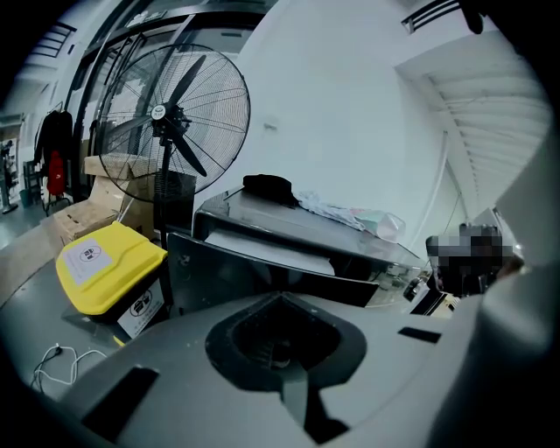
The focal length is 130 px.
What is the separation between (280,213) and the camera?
0.779 feet

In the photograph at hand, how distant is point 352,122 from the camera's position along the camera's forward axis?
75.8cm

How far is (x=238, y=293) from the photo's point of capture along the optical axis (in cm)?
11.2

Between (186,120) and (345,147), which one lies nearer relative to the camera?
(186,120)

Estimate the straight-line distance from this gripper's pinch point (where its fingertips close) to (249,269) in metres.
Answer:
0.037

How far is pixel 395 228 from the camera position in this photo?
34.5 cm

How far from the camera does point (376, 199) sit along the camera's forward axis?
3.283ft

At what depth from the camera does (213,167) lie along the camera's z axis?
0.562 meters

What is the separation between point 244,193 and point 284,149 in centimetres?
66.5

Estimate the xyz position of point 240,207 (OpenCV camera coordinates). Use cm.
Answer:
(-5.9, -2.7, 19.2)

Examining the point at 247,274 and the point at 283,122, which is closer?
the point at 247,274

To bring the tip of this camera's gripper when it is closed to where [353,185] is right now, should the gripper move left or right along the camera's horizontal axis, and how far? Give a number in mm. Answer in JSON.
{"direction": "right", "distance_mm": 567}

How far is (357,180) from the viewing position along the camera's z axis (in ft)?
3.033

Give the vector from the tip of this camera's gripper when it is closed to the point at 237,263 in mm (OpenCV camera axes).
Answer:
(-45, -20, 0)

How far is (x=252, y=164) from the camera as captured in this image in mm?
804

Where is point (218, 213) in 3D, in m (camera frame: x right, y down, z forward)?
(-0.073, -0.015, 0.148)

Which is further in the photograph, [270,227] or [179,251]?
[270,227]

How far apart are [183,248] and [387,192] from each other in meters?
1.424

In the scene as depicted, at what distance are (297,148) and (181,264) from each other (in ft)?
3.002

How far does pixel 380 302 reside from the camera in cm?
19.9

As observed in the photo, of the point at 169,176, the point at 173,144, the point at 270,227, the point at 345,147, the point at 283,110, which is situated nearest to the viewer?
the point at 270,227

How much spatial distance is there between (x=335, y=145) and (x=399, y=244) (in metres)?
0.778

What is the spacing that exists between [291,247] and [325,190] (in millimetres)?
883

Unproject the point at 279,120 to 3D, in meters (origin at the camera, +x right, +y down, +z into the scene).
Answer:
(-0.001, -0.683, 0.721)

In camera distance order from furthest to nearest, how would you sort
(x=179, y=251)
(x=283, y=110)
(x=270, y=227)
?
(x=283, y=110) → (x=270, y=227) → (x=179, y=251)

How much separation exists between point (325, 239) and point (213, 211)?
15.4 centimetres
